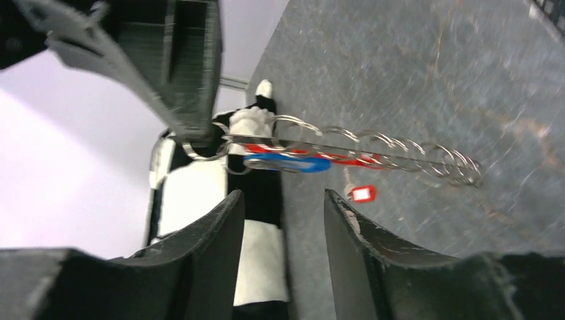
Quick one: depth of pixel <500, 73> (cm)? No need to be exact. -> 27 cm
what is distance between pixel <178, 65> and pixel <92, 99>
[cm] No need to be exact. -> 81 cm
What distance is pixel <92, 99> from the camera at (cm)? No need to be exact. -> 79 cm
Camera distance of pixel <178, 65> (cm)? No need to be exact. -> 15 cm
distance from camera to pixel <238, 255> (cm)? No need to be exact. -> 13 cm
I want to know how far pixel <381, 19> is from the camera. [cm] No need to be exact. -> 43 cm
